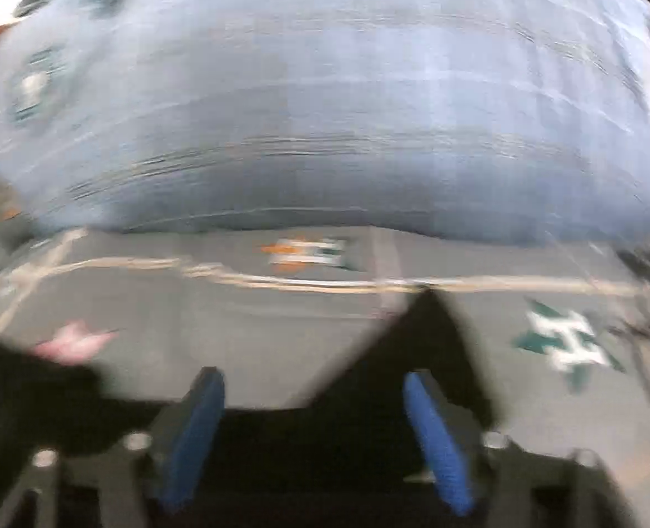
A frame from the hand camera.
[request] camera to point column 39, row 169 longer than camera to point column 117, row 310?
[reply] yep
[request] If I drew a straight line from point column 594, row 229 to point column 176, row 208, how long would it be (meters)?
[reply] 0.554 meters
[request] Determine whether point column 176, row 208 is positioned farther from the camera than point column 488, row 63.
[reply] yep
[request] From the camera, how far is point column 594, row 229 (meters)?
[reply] 0.355 meters
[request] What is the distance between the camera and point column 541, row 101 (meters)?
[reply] 0.311 meters
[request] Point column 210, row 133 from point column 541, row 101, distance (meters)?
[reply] 0.392 meters
